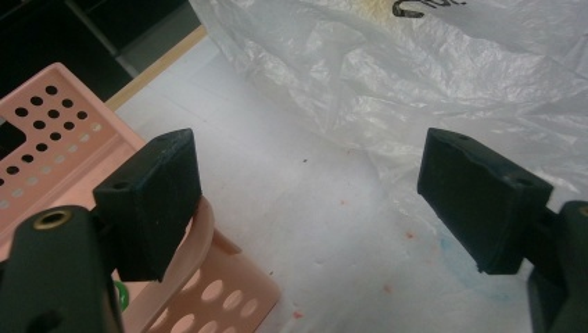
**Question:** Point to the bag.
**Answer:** <416, 68>

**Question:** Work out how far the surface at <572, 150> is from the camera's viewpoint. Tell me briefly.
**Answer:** I'd estimate 0.148 metres.

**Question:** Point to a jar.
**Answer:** The camera can't see the jar from here.

